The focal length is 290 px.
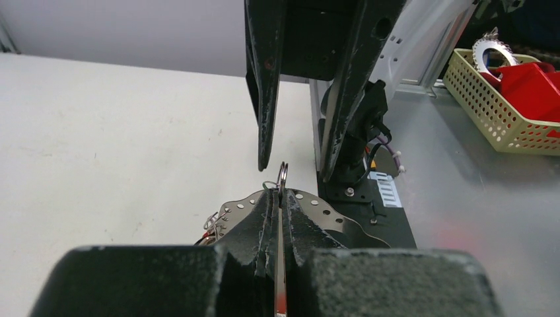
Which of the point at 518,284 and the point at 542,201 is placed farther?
the point at 542,201

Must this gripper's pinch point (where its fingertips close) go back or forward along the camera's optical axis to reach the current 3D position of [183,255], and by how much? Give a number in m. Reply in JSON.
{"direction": "back", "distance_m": 0.116}

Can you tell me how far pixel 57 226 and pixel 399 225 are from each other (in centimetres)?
44.7

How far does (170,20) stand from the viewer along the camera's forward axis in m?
0.610

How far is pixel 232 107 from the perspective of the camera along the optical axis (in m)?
0.555

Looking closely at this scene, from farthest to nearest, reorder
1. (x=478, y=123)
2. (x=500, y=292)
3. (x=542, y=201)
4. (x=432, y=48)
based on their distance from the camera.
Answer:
(x=432, y=48)
(x=478, y=123)
(x=542, y=201)
(x=500, y=292)

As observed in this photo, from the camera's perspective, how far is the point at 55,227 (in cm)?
35.0

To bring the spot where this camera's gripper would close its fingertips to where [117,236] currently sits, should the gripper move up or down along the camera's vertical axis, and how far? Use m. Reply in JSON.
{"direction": "down", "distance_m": 0.075}

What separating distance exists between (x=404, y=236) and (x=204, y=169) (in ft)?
1.003

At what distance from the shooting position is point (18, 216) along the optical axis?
1.164ft

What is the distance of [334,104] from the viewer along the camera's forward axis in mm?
153

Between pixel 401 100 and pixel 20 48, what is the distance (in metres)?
0.878

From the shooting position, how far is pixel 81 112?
0.497m

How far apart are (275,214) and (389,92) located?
1.105 feet

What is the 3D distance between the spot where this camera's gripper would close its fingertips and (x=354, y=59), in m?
0.078

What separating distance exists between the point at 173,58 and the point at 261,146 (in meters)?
0.608

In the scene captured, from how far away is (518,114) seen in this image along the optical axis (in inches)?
19.48

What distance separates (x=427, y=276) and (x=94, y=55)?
2.682 feet

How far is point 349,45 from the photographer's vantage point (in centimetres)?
14.3

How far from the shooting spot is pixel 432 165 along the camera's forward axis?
50.4cm

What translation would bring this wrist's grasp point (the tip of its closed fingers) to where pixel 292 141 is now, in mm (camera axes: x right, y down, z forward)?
(16, -52, 358)

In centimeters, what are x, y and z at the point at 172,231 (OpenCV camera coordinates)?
(-14.3, 9.0, 36.5)

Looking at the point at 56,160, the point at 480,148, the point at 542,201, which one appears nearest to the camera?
the point at 56,160

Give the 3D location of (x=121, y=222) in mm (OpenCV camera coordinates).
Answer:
(-209, 79, 365)

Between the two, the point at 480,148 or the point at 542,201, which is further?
the point at 480,148

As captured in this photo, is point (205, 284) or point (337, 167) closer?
point (205, 284)

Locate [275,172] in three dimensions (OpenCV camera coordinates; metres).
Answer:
(-0.013, 0.019, 0.453)
